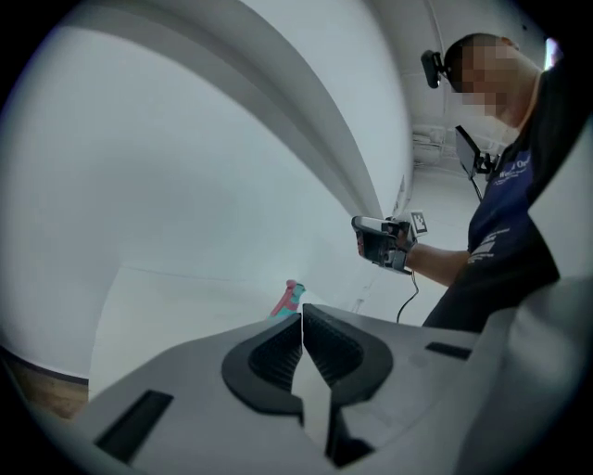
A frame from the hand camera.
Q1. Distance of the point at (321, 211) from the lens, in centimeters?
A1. About 73.0 cm.

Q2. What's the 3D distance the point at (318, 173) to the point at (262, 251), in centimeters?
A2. About 43.3 cm.

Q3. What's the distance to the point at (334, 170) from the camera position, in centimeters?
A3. About 69.4 cm.

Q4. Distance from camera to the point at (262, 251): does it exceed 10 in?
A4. Yes.

